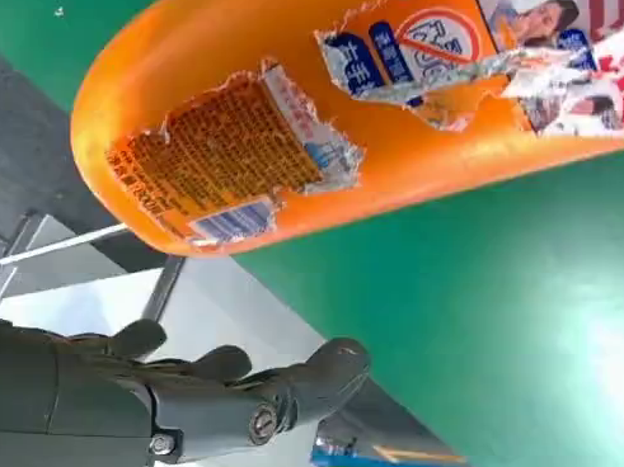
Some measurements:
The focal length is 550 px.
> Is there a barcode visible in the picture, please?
Yes, there is.
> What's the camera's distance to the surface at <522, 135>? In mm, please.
It's roughly 125 millimetres from the lens.
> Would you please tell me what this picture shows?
An orange bottle with torn, printed labels is seen above a green surface, with dark grey robotic fingers at the lower left.
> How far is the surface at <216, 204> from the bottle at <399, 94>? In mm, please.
My estimate is 62 millimetres.
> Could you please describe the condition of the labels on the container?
The labels are torn and partly peeled away, with ragged whitish edges.
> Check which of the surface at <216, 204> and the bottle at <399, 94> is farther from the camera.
The surface at <216, 204>, by depth.
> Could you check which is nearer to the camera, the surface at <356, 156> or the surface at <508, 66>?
The surface at <508, 66> sits closer.
